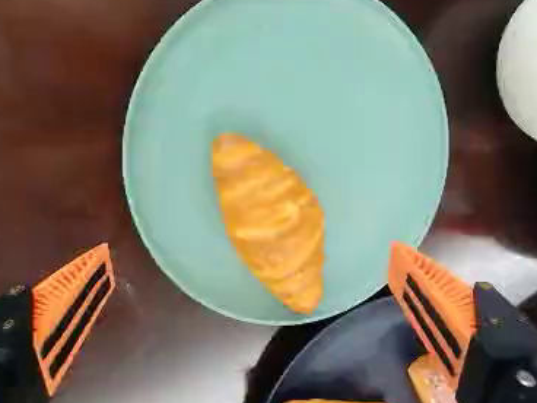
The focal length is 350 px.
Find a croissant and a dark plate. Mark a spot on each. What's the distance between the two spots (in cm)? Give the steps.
Croissant: pixel (273, 218), depth ≈ 22.7 cm
Dark plate: pixel (358, 358), depth ≈ 30.6 cm
Difference in the image plane ≈ 15.6 cm
Depth difference = 30.6 − 22.7 = 7.9 cm
Straight-line distance = √(difference in the image plane² + depth difference²) = √(15.6² + 7.9²) = 17.5 cm
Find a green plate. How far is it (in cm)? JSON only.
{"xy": [296, 62], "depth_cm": 25.0}
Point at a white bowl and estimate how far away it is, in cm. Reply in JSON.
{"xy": [523, 81], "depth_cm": 27.2}
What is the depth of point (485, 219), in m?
0.335
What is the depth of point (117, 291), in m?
0.247
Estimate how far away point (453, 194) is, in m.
0.321
